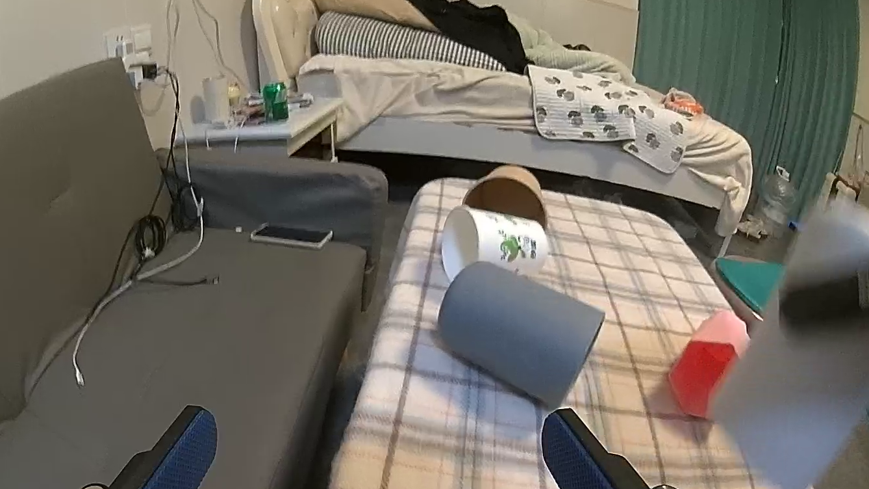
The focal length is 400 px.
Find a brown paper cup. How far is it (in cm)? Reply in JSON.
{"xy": [509, 190], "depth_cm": 36.9}
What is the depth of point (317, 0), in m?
1.45
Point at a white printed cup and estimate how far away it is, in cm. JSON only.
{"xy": [496, 249], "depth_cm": 31.8}
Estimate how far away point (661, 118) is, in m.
1.13
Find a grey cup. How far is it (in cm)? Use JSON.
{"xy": [519, 330], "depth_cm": 23.1}
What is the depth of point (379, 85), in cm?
132.8
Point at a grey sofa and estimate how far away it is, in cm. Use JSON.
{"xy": [165, 346], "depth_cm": 56.5}
